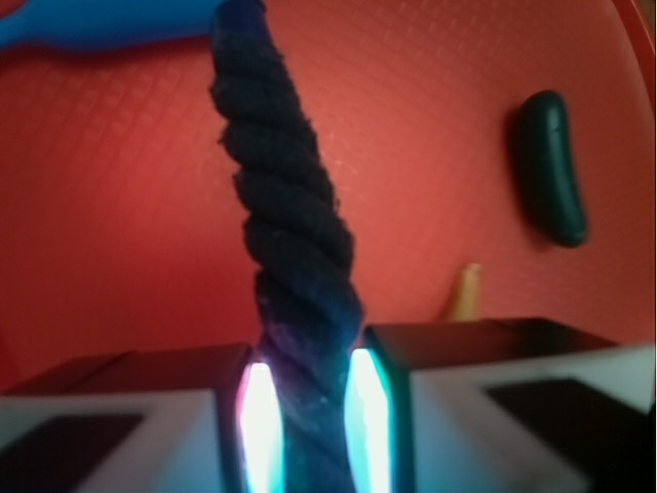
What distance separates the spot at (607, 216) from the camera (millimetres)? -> Roughly 173 millimetres.
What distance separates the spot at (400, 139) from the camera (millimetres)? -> Roughly 148 millimetres.
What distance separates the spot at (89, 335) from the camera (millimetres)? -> Roughly 132 millimetres.
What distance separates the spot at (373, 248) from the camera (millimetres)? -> Roughly 152 millimetres.
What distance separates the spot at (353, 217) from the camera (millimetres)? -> Roughly 148 millimetres.
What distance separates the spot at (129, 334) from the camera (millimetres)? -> Roughly 135 millimetres.
